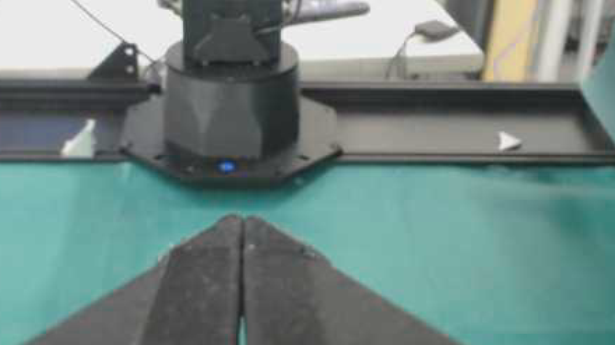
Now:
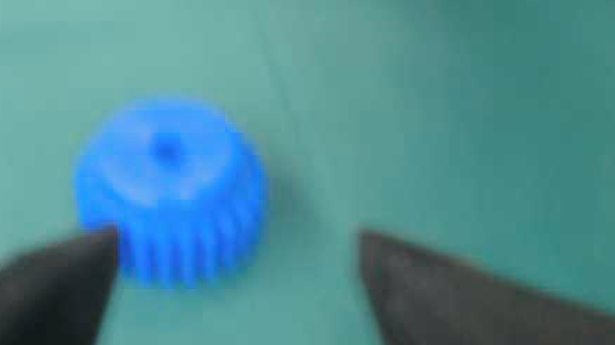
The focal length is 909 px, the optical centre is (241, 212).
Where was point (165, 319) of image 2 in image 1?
out of view
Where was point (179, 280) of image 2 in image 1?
out of view
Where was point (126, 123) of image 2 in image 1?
out of view
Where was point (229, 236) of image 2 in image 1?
out of view
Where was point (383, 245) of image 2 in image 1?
on the gripper
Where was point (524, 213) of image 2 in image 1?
out of view
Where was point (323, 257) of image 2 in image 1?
out of view
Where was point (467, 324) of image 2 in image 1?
on the gripper
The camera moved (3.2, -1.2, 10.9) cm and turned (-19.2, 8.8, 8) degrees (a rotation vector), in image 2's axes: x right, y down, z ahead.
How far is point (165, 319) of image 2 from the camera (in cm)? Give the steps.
Same point in image 1: out of view, so can't triangulate
Estimated depth: about 36.5 cm
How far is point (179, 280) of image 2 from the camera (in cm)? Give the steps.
Same point in image 1: out of view, so can't triangulate
Estimated depth: about 37.8 cm
